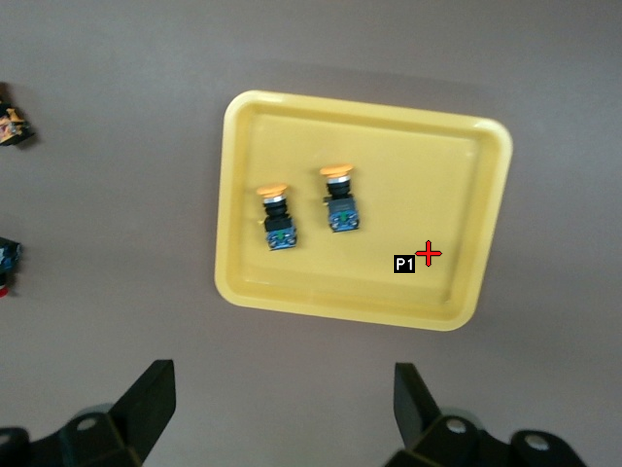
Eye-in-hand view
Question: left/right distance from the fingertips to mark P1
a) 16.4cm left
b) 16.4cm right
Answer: b

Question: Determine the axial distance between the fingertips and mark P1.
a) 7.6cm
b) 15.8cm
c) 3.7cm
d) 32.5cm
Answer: d

